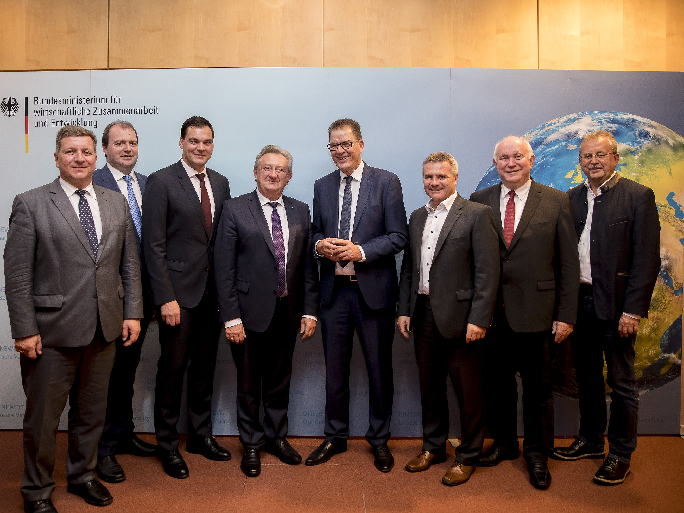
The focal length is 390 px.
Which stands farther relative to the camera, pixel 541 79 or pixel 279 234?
pixel 541 79

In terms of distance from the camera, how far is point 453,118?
10.7 ft

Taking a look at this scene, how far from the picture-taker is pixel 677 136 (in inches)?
133

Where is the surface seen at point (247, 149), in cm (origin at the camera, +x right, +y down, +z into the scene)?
(-78, -88, 322)

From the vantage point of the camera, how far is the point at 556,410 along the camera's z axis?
3.28 m

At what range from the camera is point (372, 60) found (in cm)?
355

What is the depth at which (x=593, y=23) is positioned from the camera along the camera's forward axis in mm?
3708

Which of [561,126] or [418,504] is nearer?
[418,504]

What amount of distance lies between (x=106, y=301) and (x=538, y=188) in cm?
274

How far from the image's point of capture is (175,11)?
3492 millimetres

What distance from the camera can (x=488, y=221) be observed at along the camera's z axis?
2443 mm

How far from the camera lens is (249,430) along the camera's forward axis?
2658 millimetres

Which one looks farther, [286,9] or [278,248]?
[286,9]

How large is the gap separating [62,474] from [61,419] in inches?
32.4

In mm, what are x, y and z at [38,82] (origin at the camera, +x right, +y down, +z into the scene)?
(-2516, -1444, 3149)

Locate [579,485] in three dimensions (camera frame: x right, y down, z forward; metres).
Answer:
(1.50, 1.45, 2.55)

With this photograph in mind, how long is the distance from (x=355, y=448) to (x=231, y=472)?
921 mm

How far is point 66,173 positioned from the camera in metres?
2.16

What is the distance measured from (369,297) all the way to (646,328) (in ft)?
8.22

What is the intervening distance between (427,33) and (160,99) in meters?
2.41

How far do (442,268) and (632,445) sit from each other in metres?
1.73
